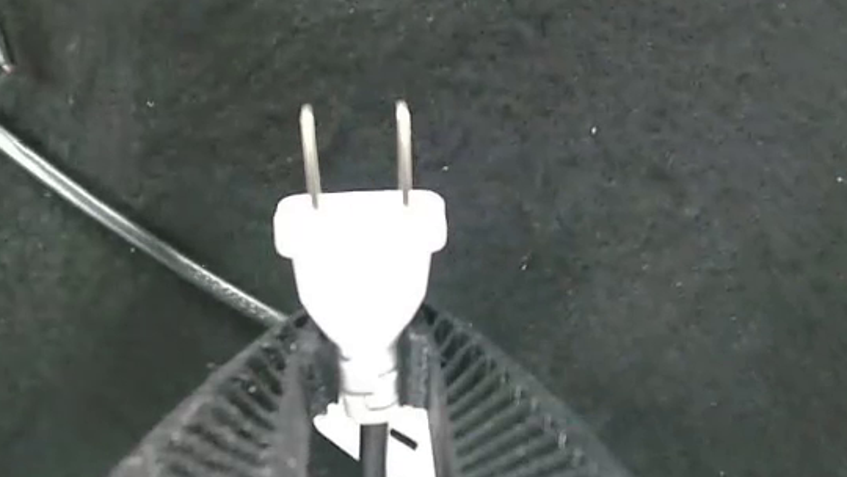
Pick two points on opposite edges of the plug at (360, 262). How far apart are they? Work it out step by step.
Real size: about 2.2 cm
Opposite edges: (292, 262), (430, 262)
Apparent size = 430 - 292 = 138 px
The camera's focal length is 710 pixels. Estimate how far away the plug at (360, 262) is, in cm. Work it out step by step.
Depth = focal length * real size / apparent size = 710 * 2.2 / 138 = 11.3 cm
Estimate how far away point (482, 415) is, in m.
0.10
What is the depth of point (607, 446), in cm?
16.5
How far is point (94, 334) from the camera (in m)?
0.16
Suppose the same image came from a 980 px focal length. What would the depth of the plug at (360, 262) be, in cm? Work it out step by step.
Depth = focal length * real size / apparent size = 980 * 2.2 / 138 = 15.6 cm
